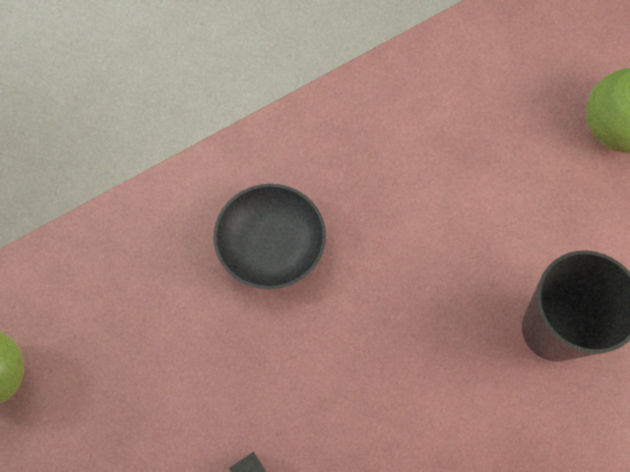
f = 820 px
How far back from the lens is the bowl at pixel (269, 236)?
73.1 cm
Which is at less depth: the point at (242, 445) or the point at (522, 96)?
The point at (242, 445)
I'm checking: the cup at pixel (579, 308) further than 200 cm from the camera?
No
